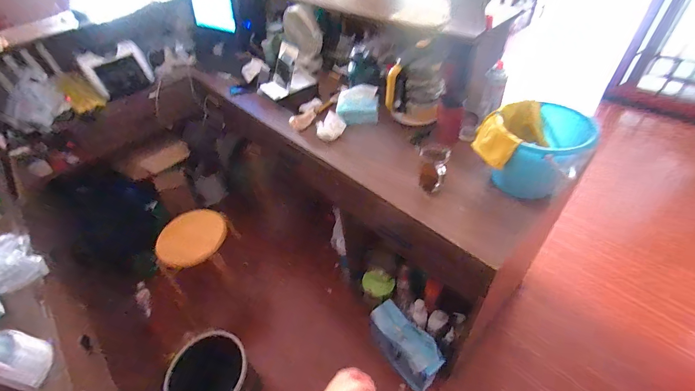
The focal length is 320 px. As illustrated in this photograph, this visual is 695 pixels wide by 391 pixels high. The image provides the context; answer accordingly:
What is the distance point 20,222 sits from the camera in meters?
1.208

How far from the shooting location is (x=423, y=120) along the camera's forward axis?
3.558 ft

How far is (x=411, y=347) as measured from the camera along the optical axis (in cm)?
117.5

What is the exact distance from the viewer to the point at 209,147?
1.916m

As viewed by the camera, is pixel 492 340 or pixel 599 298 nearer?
pixel 492 340

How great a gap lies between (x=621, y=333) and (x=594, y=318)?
0.167 metres

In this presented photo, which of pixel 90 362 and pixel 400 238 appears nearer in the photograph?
pixel 90 362

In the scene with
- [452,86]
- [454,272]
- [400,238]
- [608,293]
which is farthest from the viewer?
[608,293]

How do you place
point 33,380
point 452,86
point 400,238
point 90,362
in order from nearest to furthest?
1. point 33,380
2. point 90,362
3. point 452,86
4. point 400,238

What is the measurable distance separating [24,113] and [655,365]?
3.124 metres

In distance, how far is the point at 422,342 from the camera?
3.824 feet

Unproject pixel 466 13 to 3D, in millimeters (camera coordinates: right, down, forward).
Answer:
(358, -550, 974)

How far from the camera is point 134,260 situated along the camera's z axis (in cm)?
180.8

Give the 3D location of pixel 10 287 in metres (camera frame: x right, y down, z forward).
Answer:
(-0.841, 0.231, 0.805)

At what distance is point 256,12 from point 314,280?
4.756 ft

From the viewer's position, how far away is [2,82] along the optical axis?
4.921 feet

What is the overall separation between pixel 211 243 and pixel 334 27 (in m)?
1.202

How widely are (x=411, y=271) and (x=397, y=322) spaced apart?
0.210 m

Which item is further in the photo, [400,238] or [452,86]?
[400,238]

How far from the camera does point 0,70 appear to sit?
1.458 m

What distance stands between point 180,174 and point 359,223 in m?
1.095

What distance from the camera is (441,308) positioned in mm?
1261

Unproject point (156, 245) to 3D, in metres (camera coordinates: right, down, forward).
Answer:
(-0.808, 0.211, 1.366)
